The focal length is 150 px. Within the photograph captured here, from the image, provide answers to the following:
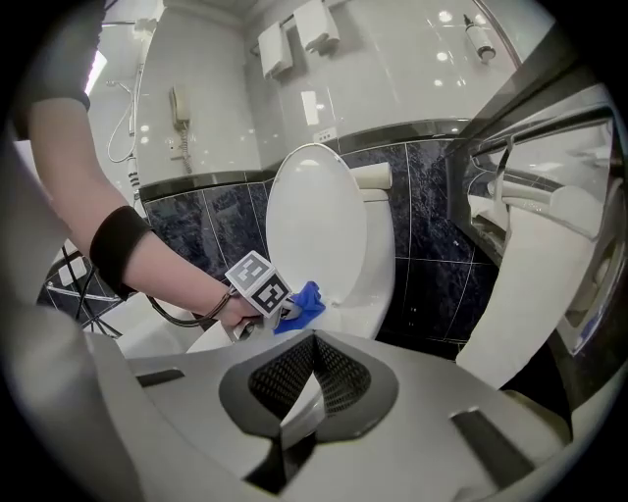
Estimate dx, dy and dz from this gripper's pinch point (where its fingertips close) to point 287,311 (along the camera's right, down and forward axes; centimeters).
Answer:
(-5.4, 6.8, 19.3)

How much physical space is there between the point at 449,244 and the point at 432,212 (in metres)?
0.129

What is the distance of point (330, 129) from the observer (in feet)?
1.504

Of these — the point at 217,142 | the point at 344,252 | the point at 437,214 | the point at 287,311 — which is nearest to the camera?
the point at 287,311

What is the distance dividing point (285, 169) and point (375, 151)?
306 millimetres

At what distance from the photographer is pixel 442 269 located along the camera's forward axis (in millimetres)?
442

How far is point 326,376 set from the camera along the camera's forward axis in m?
0.086

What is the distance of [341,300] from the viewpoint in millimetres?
369

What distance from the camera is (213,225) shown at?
0.551 metres

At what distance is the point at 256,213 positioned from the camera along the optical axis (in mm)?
731

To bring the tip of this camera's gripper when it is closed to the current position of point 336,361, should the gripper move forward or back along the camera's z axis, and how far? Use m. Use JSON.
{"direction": "back", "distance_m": 0.029}

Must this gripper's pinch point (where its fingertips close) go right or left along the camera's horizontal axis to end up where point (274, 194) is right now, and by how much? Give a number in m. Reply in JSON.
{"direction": "left", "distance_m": 0.129}

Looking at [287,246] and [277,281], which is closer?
[277,281]

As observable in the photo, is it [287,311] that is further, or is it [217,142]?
[217,142]

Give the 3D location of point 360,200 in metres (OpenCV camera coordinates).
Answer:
(0.097, -0.117, 0.302)

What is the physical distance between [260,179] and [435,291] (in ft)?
3.199

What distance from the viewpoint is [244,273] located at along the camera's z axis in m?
0.213

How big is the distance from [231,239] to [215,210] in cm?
15.0

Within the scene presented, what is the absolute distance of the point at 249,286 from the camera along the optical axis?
7.78 inches

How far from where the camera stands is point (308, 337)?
0.314 feet

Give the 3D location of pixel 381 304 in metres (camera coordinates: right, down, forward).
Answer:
(0.182, 0.140, 0.382)

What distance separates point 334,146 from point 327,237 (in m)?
0.381

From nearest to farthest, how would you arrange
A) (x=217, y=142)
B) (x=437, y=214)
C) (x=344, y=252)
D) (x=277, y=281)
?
1. (x=277, y=281)
2. (x=344, y=252)
3. (x=437, y=214)
4. (x=217, y=142)

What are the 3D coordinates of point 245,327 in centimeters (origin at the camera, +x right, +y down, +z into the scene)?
(-12.7, 13.4, 23.8)

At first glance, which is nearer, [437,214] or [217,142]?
[437,214]

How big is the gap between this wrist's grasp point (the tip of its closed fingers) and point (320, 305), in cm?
26.6

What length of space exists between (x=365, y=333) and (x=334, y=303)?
4.36 inches
